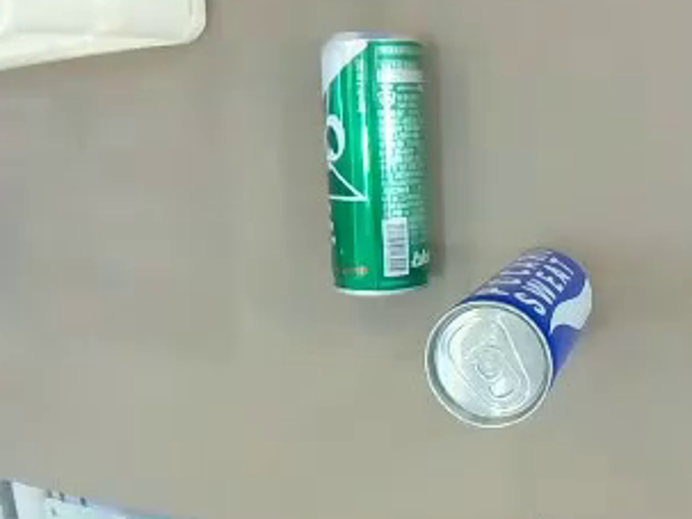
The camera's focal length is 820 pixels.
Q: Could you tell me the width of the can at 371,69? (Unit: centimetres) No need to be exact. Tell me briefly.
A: 5 cm
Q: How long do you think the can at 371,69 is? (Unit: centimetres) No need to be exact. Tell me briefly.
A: 13 cm end to end.
